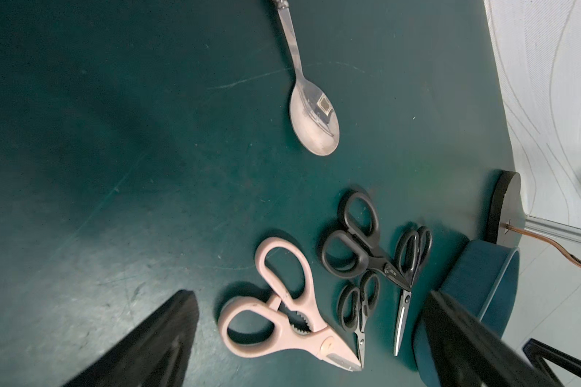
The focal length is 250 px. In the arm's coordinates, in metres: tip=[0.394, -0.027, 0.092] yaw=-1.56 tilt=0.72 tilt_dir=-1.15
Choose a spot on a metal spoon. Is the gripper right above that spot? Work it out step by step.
Metal spoon: at (311, 115)
Going straight down, the gripper lands at: (232, 232)
Error right in the picture ≈ 0.053 m
Error up in the picture ≈ 0.068 m
Picture right, in the arm's axes = (cos(yaw), sin(yaw)) = (cos(-1.56), sin(-1.56)) = (0.011, -1.000)
Picture up, in the arm's axes = (-sin(yaw), cos(yaw)) = (1.000, 0.011)
Move = error right × picture right + error up × picture up = 0.053 × (0.011, -1.000) + 0.068 × (1.000, 0.011) = (0.069, -0.052) m
Target = tip + move = (0.394, -0.027) + (0.069, -0.052) = (0.463, -0.079) m
Distance to move = √(0.069² + (-0.052)²) = 0.086 m
Lined up (within 0.02 m)? 0.086 ≥ 0.02, so no
